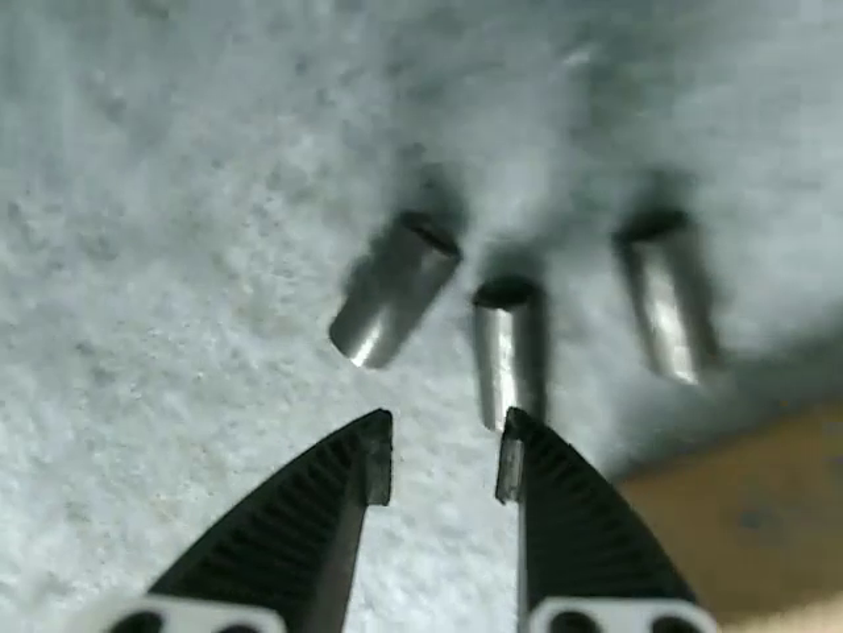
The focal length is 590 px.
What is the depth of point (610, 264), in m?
0.144
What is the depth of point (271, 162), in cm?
13.6
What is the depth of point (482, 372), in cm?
14.8
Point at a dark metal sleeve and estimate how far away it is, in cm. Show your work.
Pixel: (414, 263)
Endpoints: (349, 359), (437, 227)
Size in the image = √((437 - 349)² + (359 - 227)²) = 159 px
Real size ≈ 3.8 cm
Depth = focal length × real size / size in the image = 590 × 3.8 / 159 = 14.1 cm
